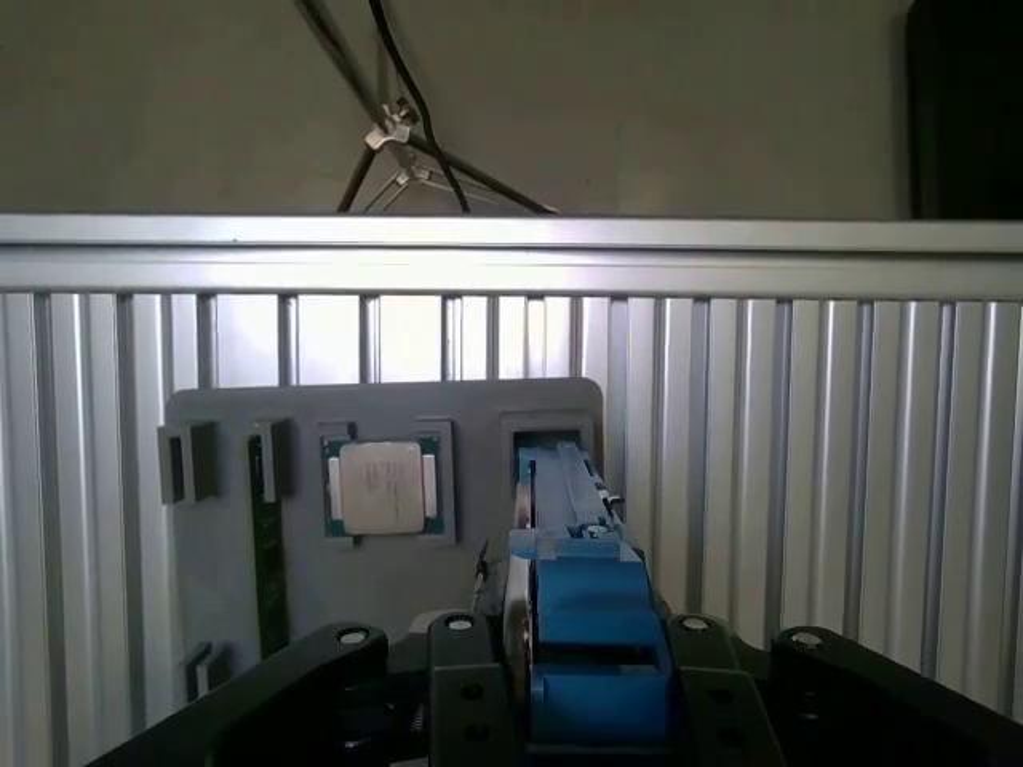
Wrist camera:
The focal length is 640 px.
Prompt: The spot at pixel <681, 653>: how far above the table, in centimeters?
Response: 20.3

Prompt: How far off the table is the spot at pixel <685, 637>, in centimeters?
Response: 19.8

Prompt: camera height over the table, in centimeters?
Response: 30.4

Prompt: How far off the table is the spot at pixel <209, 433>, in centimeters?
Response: 1.7

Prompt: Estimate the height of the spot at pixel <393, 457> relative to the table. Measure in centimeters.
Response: 2.3

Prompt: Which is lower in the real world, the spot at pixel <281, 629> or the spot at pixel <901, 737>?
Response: spot at pixel <281, 629>

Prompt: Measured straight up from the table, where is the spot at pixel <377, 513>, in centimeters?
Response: 2.2

